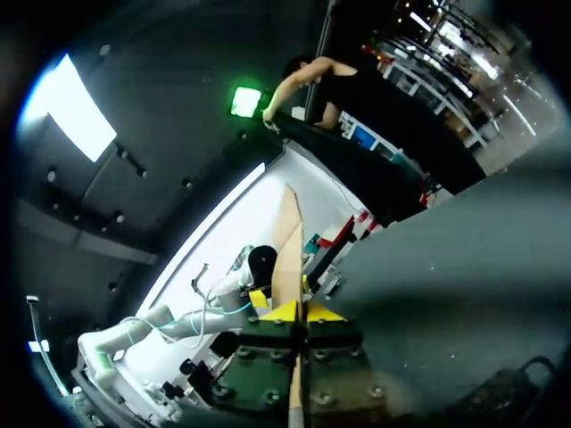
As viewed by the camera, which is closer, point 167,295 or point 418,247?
point 418,247

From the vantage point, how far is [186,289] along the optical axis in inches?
110.28

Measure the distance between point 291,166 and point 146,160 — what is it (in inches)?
109.11

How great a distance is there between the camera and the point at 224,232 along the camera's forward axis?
320.0cm

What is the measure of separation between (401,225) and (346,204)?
3.23 meters

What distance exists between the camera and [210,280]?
2898 millimetres

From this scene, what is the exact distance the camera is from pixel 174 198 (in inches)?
110.04

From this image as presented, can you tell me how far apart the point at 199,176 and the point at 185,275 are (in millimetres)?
1837

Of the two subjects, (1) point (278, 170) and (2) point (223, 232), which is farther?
(1) point (278, 170)

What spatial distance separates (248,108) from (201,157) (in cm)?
221.7

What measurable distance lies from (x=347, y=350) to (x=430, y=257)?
10.89 inches

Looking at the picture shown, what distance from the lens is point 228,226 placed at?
3.24 m

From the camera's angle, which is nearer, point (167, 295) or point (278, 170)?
point (167, 295)

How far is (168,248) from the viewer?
3.03 m

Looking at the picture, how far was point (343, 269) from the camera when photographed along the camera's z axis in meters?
0.69

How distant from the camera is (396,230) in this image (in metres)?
0.49

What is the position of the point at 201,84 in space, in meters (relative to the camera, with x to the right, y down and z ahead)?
(-1.310, -1.952, 1.698)

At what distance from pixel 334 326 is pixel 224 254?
10.788ft

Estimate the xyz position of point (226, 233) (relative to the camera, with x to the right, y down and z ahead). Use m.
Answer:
(-1.296, 0.082, 3.197)

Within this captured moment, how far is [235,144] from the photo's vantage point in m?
3.23

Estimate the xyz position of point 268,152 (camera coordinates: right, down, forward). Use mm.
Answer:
(-610, -1587, 3659)
